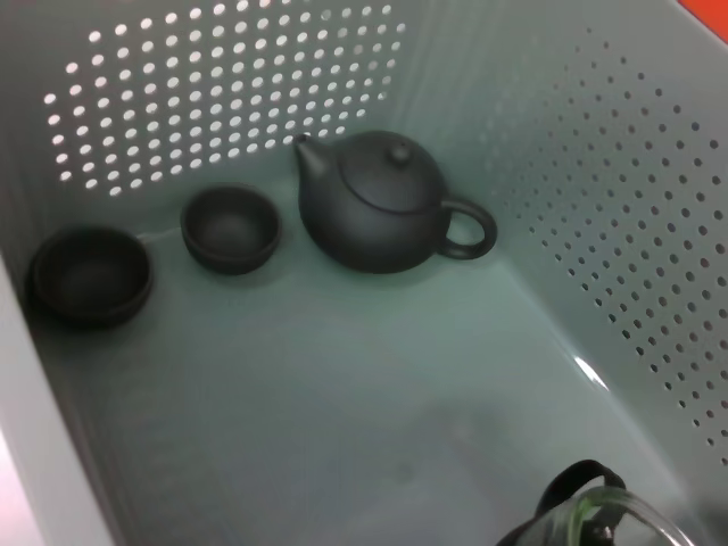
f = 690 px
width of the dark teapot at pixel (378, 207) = 8.3 cm
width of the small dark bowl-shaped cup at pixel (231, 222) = 4.8 cm
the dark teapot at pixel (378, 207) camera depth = 33.9 cm
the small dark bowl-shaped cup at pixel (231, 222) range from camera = 34.8 cm
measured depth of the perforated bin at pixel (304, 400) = 32.6 cm
